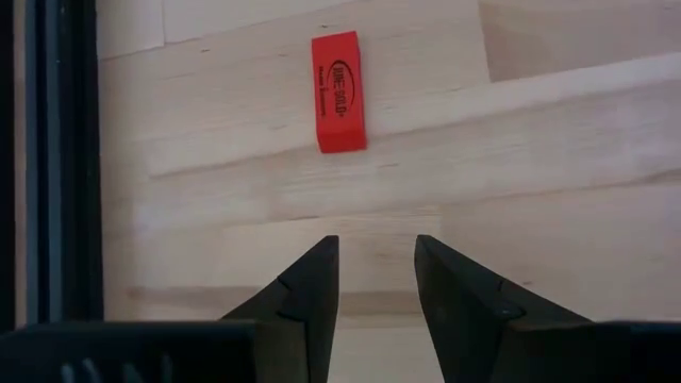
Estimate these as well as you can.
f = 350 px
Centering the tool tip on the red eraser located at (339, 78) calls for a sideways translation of 1 centimetre left.
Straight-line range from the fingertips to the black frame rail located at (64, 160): 15 centimetres.
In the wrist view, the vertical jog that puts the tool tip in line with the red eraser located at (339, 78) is 5 centimetres up.
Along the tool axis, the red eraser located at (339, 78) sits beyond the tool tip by 5 centimetres.
